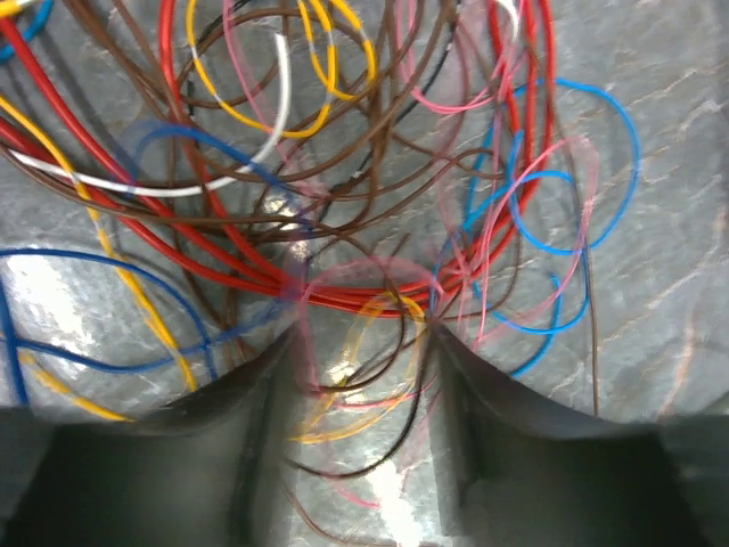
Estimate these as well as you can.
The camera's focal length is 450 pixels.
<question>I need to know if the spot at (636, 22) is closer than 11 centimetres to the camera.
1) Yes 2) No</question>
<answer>2) No</answer>
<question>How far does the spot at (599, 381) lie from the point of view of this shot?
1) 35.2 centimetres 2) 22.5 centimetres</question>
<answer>2) 22.5 centimetres</answer>
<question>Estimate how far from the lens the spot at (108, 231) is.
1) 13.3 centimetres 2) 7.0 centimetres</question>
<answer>1) 13.3 centimetres</answer>
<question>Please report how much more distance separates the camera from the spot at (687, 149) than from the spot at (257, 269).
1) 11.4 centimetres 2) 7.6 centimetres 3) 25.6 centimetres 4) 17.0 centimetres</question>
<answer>2) 7.6 centimetres</answer>
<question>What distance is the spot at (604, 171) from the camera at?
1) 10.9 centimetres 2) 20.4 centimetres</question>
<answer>2) 20.4 centimetres</answer>
